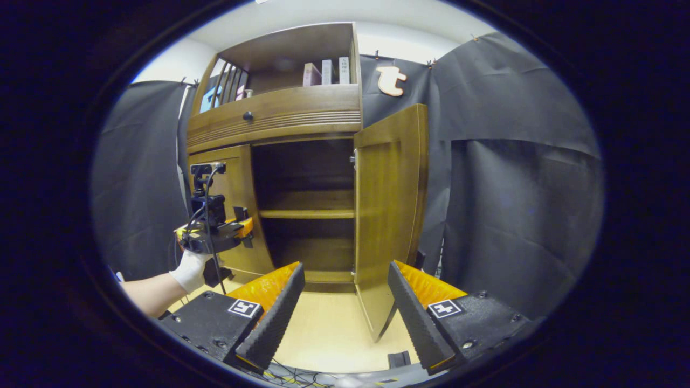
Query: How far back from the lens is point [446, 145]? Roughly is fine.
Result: 93 centimetres
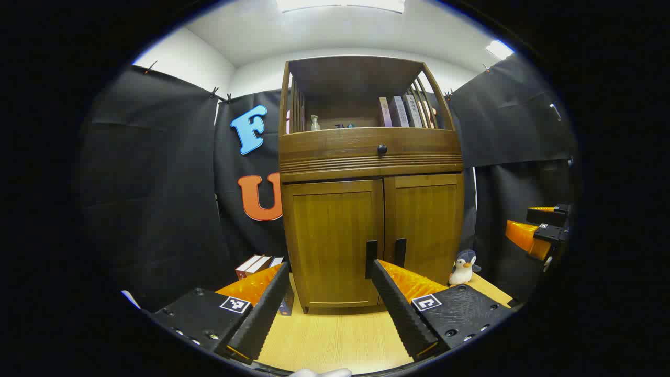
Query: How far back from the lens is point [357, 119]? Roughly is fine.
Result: 79 centimetres
